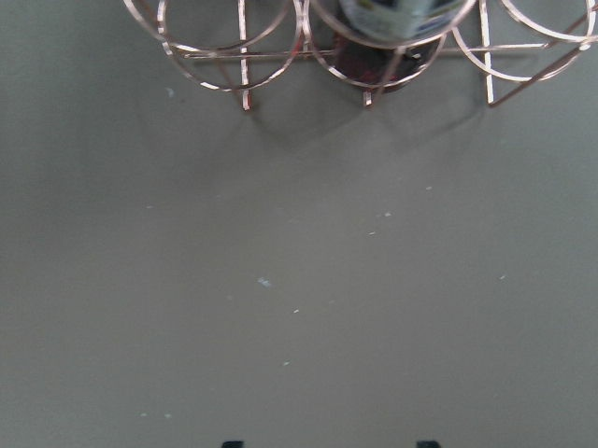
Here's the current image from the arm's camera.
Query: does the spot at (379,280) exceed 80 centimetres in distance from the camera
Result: No.
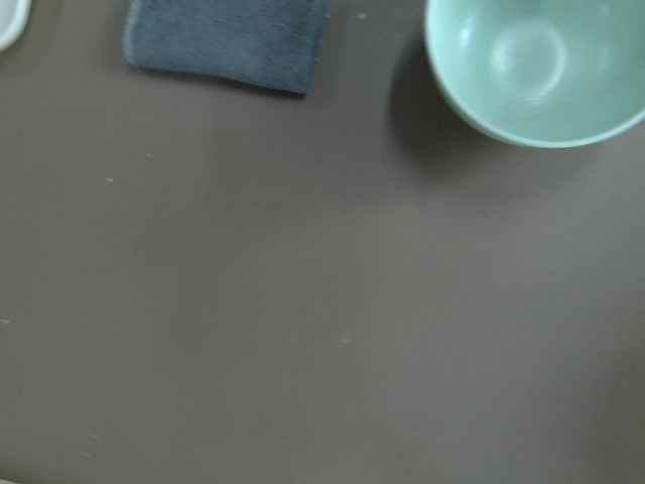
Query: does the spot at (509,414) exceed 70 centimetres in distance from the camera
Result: No.
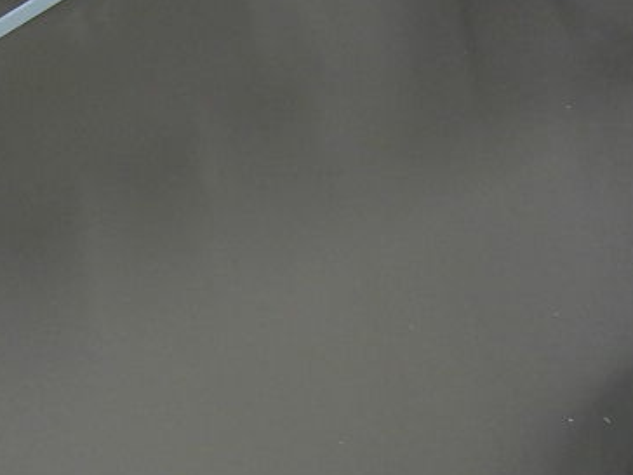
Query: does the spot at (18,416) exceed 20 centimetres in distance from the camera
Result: Yes.
